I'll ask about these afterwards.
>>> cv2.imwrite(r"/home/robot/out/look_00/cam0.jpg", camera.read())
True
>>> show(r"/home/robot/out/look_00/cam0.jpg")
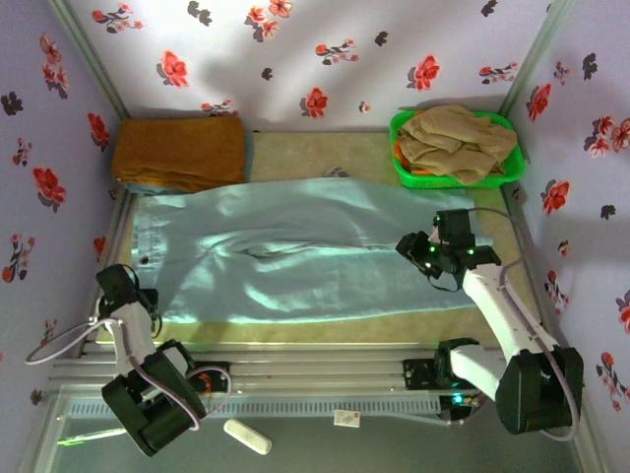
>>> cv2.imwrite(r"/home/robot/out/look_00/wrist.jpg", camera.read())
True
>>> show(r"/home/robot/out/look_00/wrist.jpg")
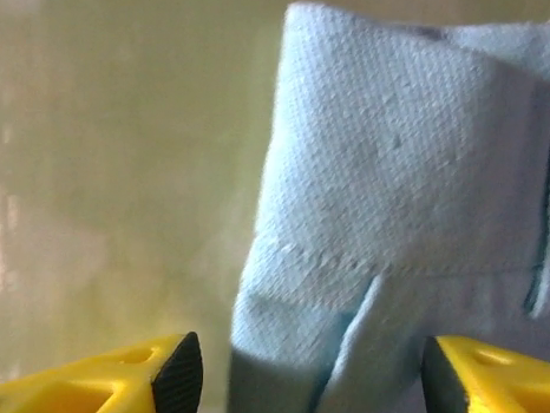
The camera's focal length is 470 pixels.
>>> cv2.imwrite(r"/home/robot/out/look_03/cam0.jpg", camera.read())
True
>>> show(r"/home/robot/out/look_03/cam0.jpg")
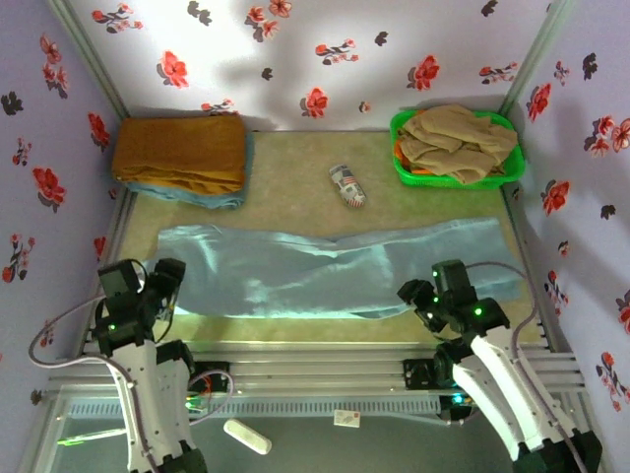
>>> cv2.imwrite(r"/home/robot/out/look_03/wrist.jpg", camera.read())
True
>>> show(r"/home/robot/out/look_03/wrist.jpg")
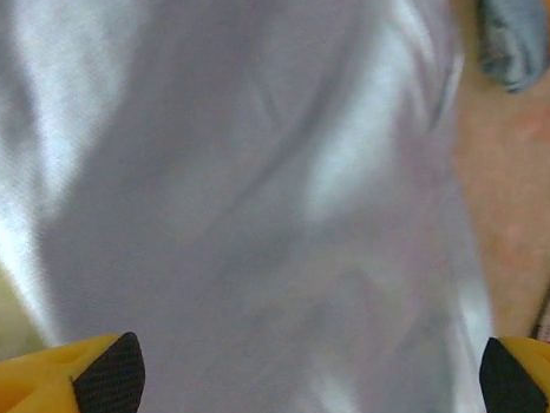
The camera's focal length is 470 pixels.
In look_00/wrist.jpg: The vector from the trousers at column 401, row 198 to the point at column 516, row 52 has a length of 4 centimeters.
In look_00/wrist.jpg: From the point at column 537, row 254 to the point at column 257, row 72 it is 7 centimeters.
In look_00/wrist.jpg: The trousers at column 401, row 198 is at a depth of 8 centimeters.
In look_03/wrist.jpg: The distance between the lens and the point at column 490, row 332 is 35 centimeters.
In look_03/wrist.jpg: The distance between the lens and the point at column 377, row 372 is 29 centimeters.
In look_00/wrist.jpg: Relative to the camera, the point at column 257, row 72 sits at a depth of 9 centimeters.
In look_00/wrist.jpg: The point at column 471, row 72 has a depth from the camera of 8 centimeters.
